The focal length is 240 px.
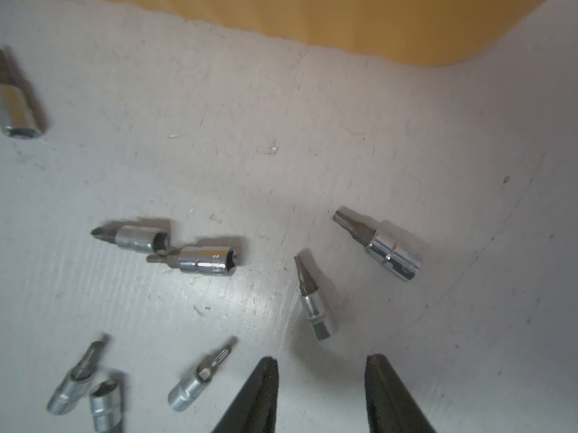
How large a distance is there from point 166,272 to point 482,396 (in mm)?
149

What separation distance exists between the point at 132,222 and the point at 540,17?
183 mm

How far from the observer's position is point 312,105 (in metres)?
0.100

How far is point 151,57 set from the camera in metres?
0.104

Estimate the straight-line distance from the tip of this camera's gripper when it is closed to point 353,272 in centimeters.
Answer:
3.8

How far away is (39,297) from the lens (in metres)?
0.116

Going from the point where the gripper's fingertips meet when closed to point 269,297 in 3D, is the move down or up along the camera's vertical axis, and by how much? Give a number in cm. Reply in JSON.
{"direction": "up", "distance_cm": 2.0}

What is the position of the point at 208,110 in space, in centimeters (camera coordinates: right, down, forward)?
(-3.3, -4.1, 10.4)

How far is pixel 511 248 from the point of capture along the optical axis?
0.098 m

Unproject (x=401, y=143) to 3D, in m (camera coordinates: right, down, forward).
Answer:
(0.046, -0.028, 0.099)

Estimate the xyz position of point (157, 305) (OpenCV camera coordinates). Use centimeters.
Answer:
(-5.9, 3.8, 11.1)

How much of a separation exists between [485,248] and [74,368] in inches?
7.47

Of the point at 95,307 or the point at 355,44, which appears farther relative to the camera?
the point at 95,307

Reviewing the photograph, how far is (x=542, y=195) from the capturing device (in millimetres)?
96

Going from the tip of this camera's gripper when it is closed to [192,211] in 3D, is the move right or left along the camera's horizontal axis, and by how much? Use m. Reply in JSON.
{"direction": "left", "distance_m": 0.050}

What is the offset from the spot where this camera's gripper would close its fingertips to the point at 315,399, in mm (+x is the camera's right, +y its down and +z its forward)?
(3, 24, 14)

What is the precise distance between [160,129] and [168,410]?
0.120m

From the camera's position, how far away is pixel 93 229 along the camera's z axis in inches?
4.39

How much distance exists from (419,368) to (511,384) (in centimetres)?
4.1

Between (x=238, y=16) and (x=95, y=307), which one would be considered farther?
(x=95, y=307)

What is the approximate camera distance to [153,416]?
0.116 metres

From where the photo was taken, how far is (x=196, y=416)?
113 millimetres

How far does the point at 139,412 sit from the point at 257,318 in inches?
2.88

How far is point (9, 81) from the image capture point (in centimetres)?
10.9
